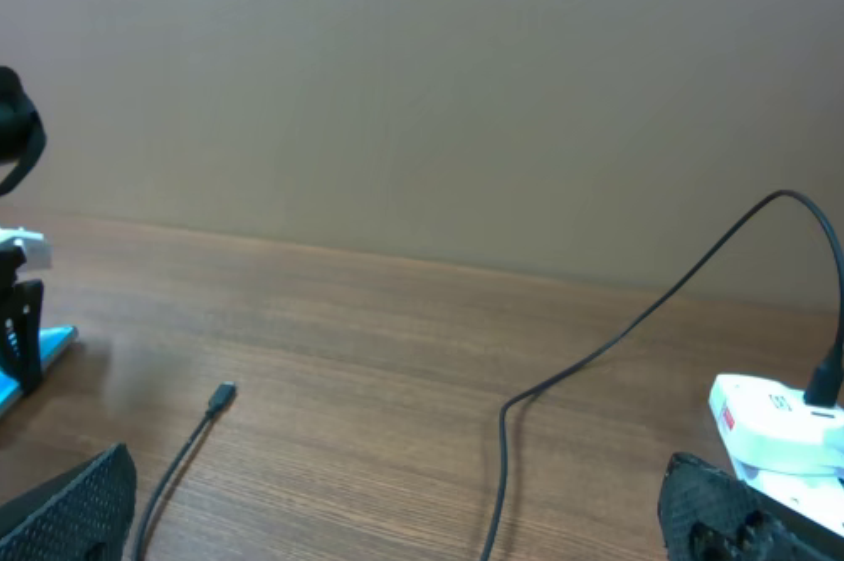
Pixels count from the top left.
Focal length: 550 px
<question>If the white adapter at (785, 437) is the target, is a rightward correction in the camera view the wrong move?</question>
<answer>no</answer>
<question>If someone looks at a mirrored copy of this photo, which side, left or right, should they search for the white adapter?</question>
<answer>left</answer>
